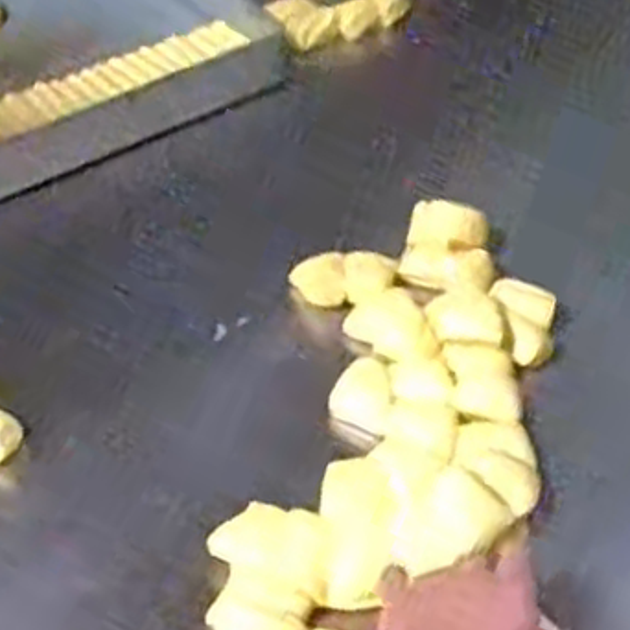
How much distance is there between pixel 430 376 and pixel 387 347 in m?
0.04

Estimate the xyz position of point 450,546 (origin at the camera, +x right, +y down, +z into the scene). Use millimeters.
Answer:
(81, 136, 671)

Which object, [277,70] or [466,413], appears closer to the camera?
[466,413]

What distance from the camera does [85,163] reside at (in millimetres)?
973

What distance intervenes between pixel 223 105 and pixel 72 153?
0.17 m

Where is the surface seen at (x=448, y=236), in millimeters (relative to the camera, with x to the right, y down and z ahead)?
(103, -60, 846)

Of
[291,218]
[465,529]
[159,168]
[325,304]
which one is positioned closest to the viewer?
[465,529]

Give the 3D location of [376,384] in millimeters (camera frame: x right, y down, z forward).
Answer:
(43, 47, 764)

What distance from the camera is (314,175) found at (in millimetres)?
1122

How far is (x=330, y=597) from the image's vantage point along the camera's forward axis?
0.67m

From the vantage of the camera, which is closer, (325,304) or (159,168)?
(325,304)

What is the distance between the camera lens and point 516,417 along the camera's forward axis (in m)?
0.74

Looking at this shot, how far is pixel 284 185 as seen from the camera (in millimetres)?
1108

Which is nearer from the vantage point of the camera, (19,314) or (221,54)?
(19,314)

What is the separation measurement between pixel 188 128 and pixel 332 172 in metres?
0.17

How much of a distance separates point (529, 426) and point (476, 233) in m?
0.18

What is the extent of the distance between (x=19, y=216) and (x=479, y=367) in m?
0.41

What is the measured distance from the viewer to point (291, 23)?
107.3cm

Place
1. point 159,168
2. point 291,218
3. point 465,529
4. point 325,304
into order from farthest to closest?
point 291,218 → point 159,168 → point 325,304 → point 465,529

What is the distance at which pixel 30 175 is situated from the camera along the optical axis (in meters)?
0.93

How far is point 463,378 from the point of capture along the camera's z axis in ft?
2.50

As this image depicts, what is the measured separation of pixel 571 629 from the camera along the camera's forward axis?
647mm
